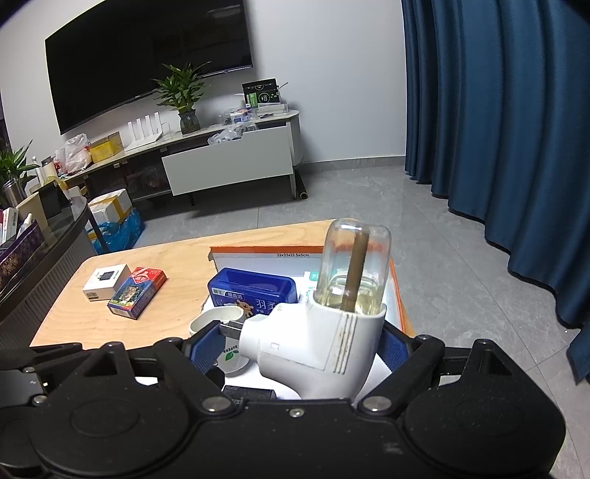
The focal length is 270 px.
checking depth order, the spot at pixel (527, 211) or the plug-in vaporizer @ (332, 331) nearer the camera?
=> Closer: the plug-in vaporizer @ (332, 331)
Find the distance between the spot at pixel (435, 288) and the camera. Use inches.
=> Depth: 30.2 in.
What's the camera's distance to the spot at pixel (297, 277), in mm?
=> Close to 307 mm.
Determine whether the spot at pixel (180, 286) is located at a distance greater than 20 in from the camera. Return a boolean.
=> False
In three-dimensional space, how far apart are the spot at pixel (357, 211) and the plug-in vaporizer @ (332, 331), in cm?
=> roughly 115.5 cm
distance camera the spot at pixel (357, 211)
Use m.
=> About 1.197 m from the camera.
